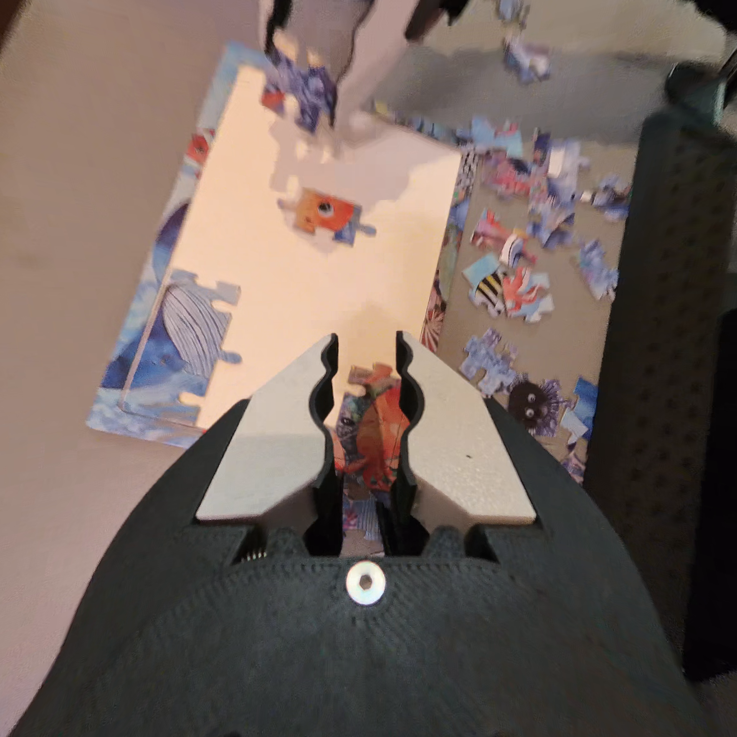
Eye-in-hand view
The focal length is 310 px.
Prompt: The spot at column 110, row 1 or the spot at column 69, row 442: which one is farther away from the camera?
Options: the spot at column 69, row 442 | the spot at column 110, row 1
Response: the spot at column 110, row 1

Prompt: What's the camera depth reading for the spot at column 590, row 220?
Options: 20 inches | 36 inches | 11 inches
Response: 11 inches

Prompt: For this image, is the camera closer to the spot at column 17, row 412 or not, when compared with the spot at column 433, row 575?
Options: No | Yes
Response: No

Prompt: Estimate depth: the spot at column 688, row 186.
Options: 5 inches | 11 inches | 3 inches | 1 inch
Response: 11 inches

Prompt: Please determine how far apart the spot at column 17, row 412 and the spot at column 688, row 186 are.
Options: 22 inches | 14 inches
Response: 22 inches

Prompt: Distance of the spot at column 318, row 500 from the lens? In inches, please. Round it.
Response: 3 inches

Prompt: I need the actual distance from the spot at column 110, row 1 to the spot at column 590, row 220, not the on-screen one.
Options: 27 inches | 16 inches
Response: 16 inches

